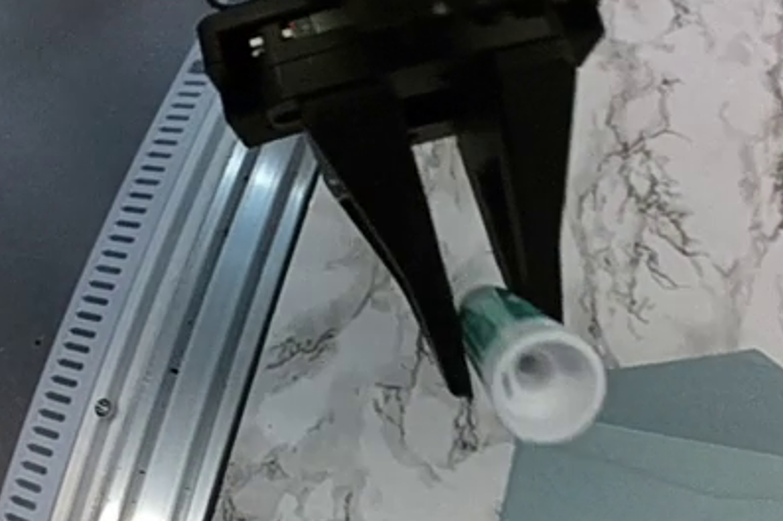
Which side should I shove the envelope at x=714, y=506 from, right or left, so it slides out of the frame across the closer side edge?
left
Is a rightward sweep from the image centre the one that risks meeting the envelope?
yes
